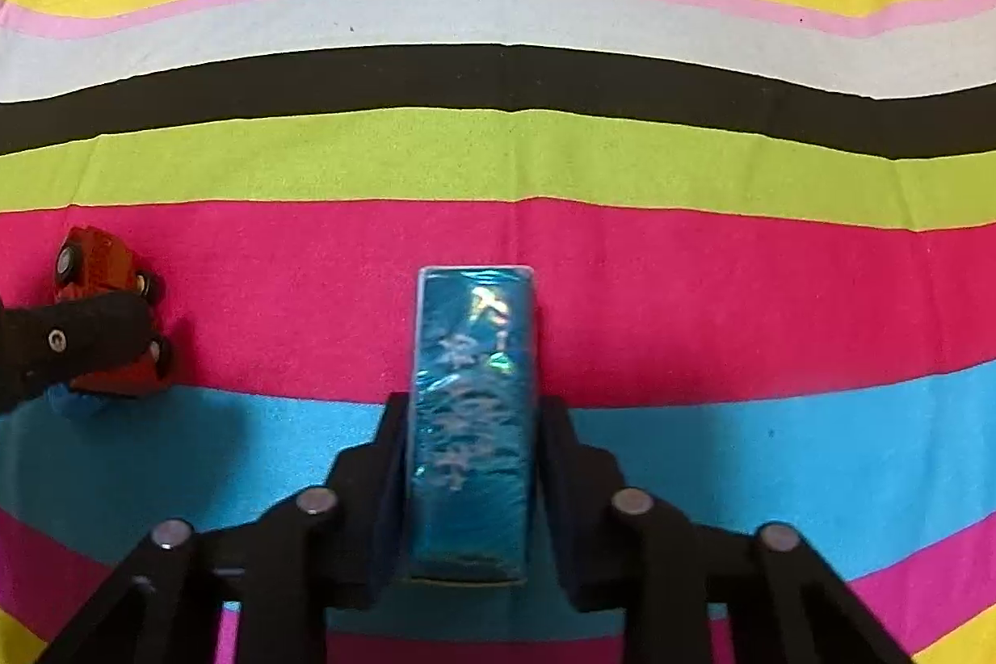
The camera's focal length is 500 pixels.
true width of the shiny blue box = 2.7 centimetres
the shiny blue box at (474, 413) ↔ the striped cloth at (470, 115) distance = 11.9 centimetres
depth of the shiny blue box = 9.9 centimetres
